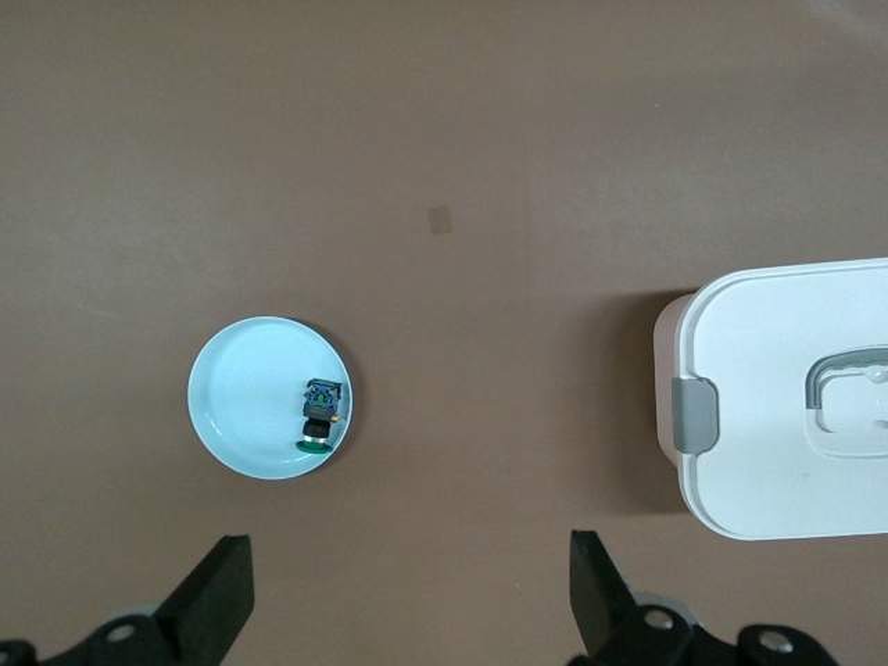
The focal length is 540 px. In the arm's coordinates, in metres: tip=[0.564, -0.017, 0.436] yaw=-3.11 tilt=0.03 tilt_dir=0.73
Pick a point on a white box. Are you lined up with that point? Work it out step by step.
White box: pixel (791, 404)
Spot straight below the gripper: (449, 351)
Offset right in the image ≈ 0.293 m
Offset up in the image ≈ -0.031 m
Image right, in the arm's axes = (cos(yaw), sin(yaw)) = (cos(-3.11), sin(-3.11)) = (-1.000, -0.032)
Image up, in the arm's axes = (-sin(yaw), cos(yaw)) = (0.032, -1.000)
Move = offset right × image right + offset up × image up = 0.293 × (-1.000, -0.032) + (-0.031) × (0.032, -1.000) = (-0.294, 0.022) m
Goal = tip + move = (0.564, -0.017) + (-0.294, 0.022) = (0.270, 0.005) m
Distance to move = √((-0.294)² + 0.022²) = 0.295 m
Lined up (within 0.02 m)? 0.295 ≥ 0.02, so no
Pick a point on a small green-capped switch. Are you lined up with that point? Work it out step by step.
Small green-capped switch: pixel (322, 415)
Spot straight below the gripper: (449, 351)
Offset right in the image ≈ -0.139 m
Offset up in the image ≈ -0.063 m
Image right, in the arm's axes = (cos(yaw), sin(yaw)) = (cos(-3.11), sin(-3.11)) = (-1.000, -0.032)
Image up, in the arm's axes = (-sin(yaw), cos(yaw)) = (0.032, -1.000)
Move = offset right × image right + offset up × image up = -0.139 × (-1.000, -0.032) + (-0.063) × (0.032, -1.000) = (0.137, 0.067) m
Goal = tip + move = (0.564, -0.017) + (0.137, 0.067) = (0.701, 0.050) m
Distance to move = √(0.137² + 0.067²) = 0.153 m
Lined up (within 0.02 m)? 0.153 ≥ 0.02, so no
